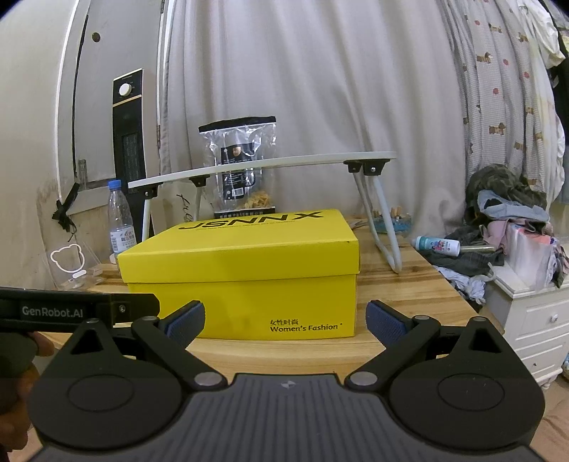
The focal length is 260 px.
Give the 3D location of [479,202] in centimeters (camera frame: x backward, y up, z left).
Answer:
(-73.5, 13.9, -66.8)

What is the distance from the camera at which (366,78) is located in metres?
0.789

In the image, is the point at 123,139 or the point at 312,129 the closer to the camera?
the point at 123,139

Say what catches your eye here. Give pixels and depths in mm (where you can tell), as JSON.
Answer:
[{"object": "white nightstand", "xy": [533, 313]}, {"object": "black tower heater", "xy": [130, 142], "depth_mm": 597}]

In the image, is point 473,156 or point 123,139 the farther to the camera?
point 473,156

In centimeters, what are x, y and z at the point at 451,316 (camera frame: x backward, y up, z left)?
(-28.5, -9.6, -21.3)

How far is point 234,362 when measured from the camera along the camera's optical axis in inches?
10.14

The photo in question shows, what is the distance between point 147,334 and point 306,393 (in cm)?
5.4

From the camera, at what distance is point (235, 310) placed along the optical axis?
28.6 centimetres

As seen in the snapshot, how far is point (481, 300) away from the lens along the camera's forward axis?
54.5 cm

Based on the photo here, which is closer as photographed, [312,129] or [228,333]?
[228,333]

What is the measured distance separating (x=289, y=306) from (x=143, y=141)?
0.601m

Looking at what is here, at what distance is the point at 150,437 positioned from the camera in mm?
35

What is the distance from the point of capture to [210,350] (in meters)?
0.280

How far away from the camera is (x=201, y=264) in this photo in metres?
0.272

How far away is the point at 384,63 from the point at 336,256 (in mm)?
868

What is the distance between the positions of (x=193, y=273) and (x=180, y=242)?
0.187 ft

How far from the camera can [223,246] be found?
27.0 cm
